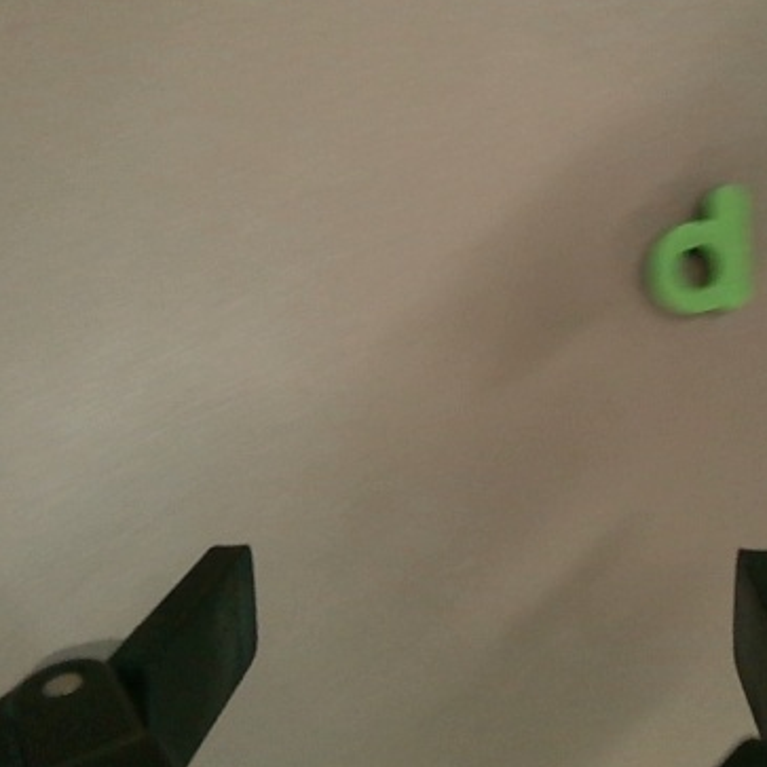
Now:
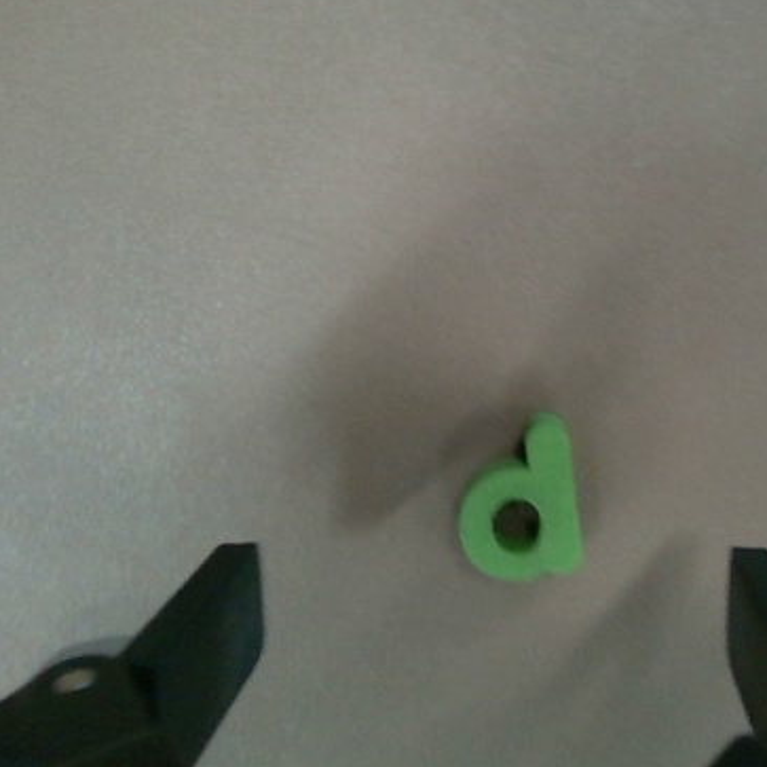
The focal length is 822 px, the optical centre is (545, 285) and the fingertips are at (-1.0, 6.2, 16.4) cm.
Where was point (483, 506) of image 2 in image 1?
[676, 249]
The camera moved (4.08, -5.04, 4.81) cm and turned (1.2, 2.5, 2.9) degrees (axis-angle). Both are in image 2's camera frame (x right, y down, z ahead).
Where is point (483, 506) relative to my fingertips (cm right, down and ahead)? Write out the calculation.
Match in image 1: (676, 249)
Lens distortion: small
With the camera's turn undone = (676, 249) rotated by (-1.2, -2.5, -2.9) degrees = (638, 261)
Disparity in y = 261 - 506 = -245 px
Pixels from centre = 261 - 285 = -24 px
Depth = (focal length * move down - pixels from centre * move ahead) / disparity = (822 * (-5.04) - (-24) * 4.81) / (-245) = (-4142.88 - (-115.44)) / (-245) = -4027.44 / (-245) = 16.4 cm
Right of the camera = (x - centre x) * depth / focal length = (483 - 545) * 16.4 / 822 = -1.2 cm
Down from the camera = (y - centre y) * depth / focal length = (506 - 285) * 16.4 / 822 = 4.4 cm
Offset = (right, down, depth) - fingertips = (-1.2, 4.4, 16.4) - (-1.0, 6.2, 16.4) = (-0.2, -1.8, 0.0) cm
Between the fingers? no
